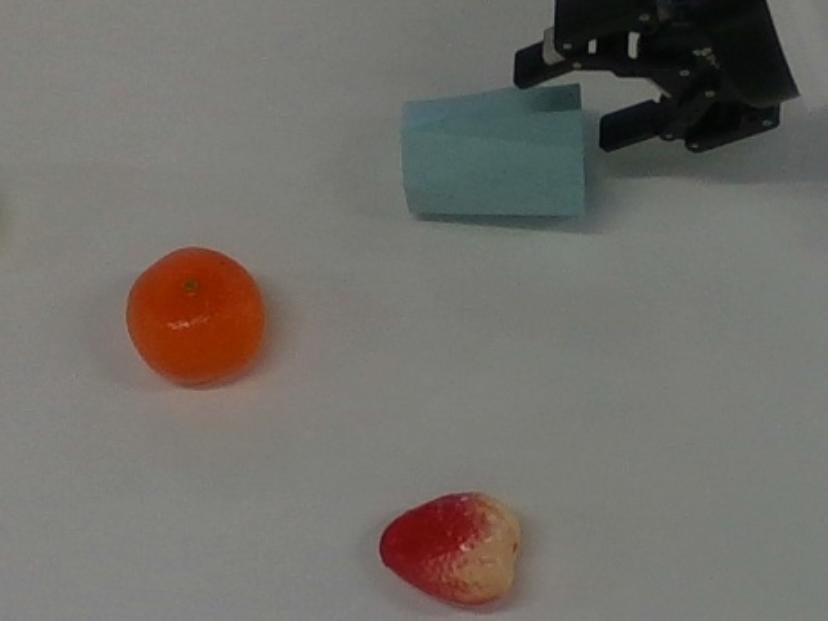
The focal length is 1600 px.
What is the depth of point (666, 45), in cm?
83.9
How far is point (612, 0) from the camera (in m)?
0.825
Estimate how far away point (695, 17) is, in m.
0.823
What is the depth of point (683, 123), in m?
0.900
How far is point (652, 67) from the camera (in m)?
0.848
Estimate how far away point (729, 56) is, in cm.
81.6
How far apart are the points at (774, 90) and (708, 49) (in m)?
0.043
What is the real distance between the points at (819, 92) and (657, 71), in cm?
12.6
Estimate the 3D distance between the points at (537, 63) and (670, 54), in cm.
7.4
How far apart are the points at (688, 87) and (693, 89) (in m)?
0.003
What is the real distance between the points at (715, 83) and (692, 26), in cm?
4.8
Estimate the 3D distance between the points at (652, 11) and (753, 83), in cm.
6.4
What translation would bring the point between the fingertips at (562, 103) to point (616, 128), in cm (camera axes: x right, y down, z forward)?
3.2, 1.0, 2.1
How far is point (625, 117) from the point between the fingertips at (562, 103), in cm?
4.3
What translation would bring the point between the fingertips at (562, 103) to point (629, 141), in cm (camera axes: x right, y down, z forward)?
3.9, 1.9, 1.6
